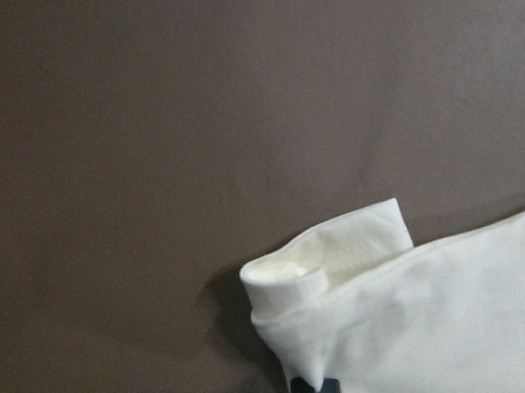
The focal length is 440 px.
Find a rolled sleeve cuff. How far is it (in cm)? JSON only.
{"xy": [322, 258], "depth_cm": 15.9}
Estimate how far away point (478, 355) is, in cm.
16.5
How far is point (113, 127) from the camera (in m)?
0.155
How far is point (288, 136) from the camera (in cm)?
16.1
